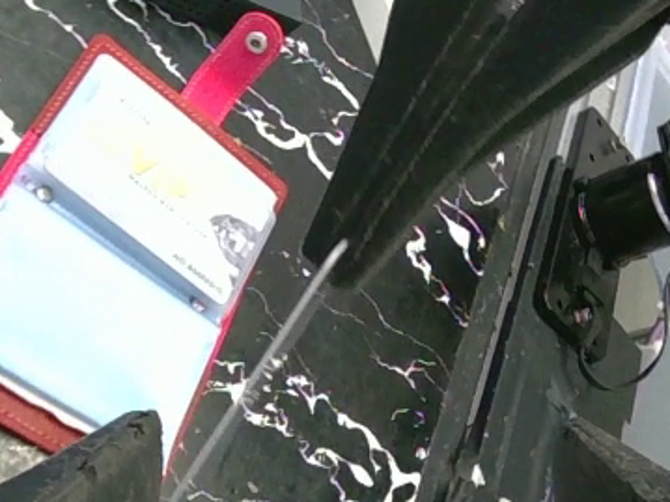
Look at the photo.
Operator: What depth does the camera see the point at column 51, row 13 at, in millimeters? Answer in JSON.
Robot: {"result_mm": 333}
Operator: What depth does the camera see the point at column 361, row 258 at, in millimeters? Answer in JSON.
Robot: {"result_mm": 137}
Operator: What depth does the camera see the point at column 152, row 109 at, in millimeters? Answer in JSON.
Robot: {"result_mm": 338}
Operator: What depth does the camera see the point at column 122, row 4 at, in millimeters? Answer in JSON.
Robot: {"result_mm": 358}
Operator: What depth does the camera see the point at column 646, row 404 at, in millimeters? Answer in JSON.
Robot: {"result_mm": 553}
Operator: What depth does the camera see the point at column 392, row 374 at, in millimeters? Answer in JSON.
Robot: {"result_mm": 396}
